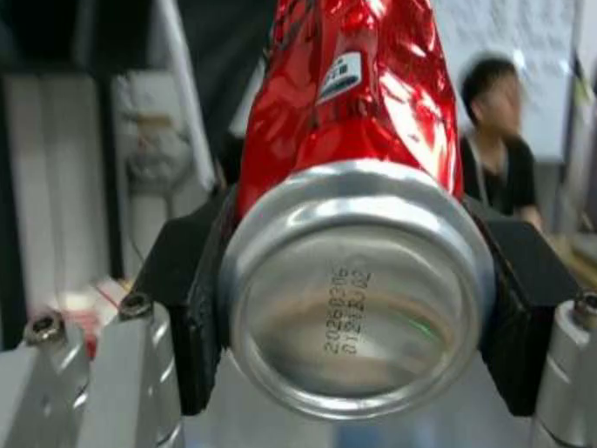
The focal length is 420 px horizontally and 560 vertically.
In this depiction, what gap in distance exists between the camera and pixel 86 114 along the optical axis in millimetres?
1141

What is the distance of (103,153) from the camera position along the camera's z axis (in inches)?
48.03

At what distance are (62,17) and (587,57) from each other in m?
2.774

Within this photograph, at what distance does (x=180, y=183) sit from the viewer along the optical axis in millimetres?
1827

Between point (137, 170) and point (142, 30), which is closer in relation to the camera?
point (142, 30)

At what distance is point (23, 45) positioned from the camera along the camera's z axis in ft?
2.323

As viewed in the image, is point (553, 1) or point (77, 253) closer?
point (77, 253)

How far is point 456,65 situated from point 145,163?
5.750 feet

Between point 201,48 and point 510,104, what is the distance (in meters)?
1.166

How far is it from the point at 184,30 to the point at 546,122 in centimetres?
227.1

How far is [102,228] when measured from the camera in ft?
4.114

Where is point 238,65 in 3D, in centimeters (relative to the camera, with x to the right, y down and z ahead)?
(-16.8, -33.4, 116.0)

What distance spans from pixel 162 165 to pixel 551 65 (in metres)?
2.212

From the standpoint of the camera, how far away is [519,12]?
2318 millimetres

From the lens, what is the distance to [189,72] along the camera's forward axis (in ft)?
3.526

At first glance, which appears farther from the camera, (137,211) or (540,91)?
(540,91)

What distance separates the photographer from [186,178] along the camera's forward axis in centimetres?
192.0

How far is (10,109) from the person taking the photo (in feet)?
2.469

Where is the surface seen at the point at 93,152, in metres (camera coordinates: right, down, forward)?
(-0.586, -0.154, 1.194)

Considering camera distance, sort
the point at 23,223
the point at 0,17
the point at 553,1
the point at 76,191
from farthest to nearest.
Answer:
the point at 553,1 → the point at 76,191 → the point at 23,223 → the point at 0,17

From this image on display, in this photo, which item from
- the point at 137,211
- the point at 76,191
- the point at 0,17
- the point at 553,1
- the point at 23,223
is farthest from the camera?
the point at 553,1

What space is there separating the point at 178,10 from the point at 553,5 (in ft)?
7.348

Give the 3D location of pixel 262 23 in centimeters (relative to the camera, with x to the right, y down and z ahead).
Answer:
(-10.6, -43.7, 119.0)
